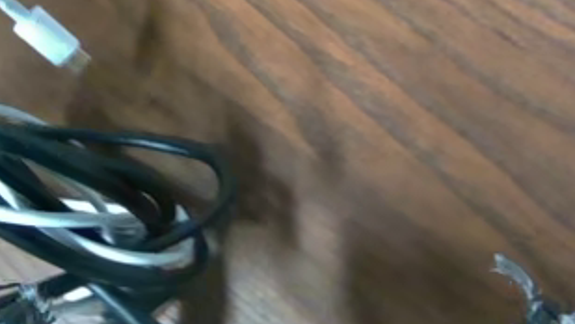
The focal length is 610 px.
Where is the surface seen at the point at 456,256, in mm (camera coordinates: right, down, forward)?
(50, 28, 181)

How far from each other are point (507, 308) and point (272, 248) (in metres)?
0.070

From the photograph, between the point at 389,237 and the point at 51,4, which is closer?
the point at 389,237

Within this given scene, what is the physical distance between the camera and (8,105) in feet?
0.697

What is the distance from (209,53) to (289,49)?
0.092 ft

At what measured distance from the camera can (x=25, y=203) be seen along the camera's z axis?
0.130m

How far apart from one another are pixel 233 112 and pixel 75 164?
7.9 centimetres

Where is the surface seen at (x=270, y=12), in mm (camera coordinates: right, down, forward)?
(-6, -53, 210)

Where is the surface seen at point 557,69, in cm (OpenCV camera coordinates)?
(8.5, -2.9, 19.2)

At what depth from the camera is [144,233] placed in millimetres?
152

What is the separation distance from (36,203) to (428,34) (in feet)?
0.439

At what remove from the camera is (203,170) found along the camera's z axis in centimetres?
19.7

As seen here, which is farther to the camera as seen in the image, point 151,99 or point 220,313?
point 151,99

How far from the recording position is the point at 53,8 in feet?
0.726

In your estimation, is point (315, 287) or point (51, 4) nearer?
point (315, 287)

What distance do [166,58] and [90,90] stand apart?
1.15 inches

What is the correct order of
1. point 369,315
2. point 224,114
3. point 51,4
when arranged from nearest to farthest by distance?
point 369,315 → point 224,114 → point 51,4

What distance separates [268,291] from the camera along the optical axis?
0.184 meters

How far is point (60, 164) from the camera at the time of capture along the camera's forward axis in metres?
0.128

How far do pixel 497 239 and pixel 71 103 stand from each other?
0.147m

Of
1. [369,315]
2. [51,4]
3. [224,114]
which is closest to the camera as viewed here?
[369,315]

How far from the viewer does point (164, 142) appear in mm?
198

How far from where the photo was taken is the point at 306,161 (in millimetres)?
194
